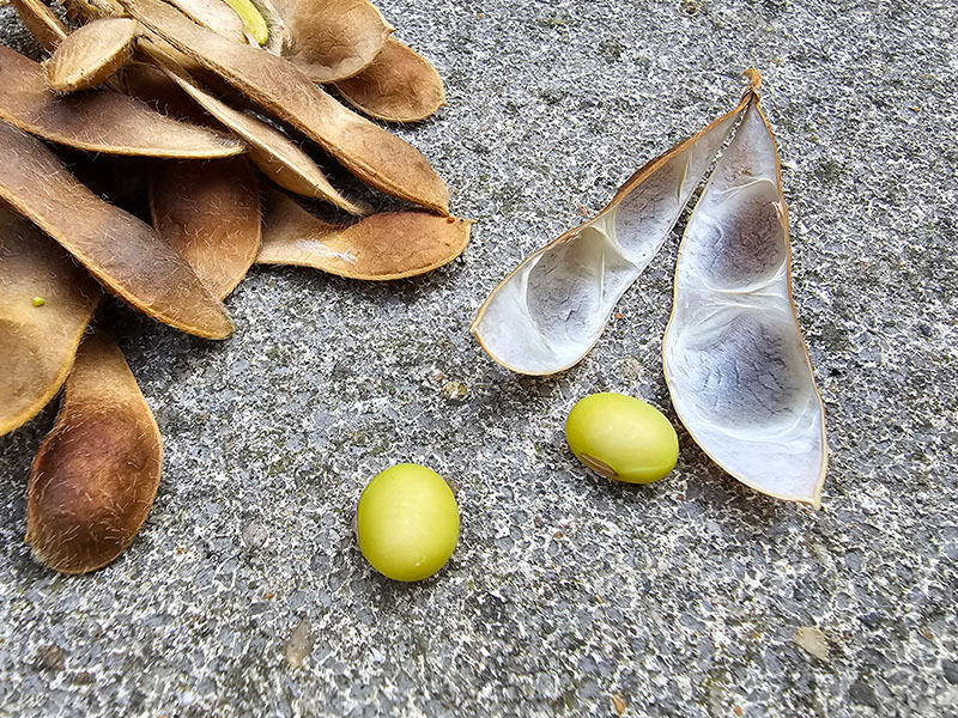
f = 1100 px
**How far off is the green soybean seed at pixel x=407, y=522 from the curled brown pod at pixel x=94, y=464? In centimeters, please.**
2.7 cm.

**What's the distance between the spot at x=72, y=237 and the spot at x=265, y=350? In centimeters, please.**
2.1 cm.

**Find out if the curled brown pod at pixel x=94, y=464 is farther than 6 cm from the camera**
Yep.

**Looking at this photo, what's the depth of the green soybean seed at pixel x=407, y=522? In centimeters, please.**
8.9 cm.

